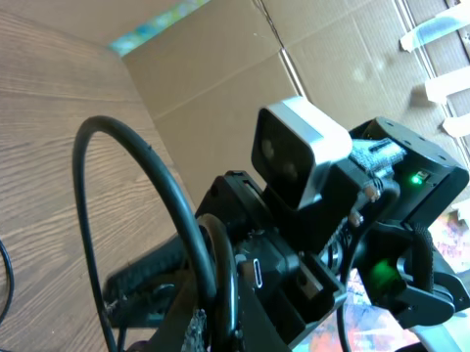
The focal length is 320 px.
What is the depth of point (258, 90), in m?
0.90
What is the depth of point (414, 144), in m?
0.20
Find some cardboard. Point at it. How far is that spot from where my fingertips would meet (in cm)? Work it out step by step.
Where the fingertips would meet: at (220, 288), depth ≈ 9.5 cm
Cardboard: at (256, 52), depth ≈ 88.0 cm
Ahead = object depth - fingertip depth = 88.0 - 9.5 = 78.5 cm
Right of the fingertips ≈ 9.2 cm
Down from the fingertips ≈ -37.8 cm
Straight-line distance = sqrt(ahead^2 + right^2 + down^2) = sqrt(78.5^2 + 9.2^2 + (-37.8)^2) = 87.6 cm
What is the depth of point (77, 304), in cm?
46.1
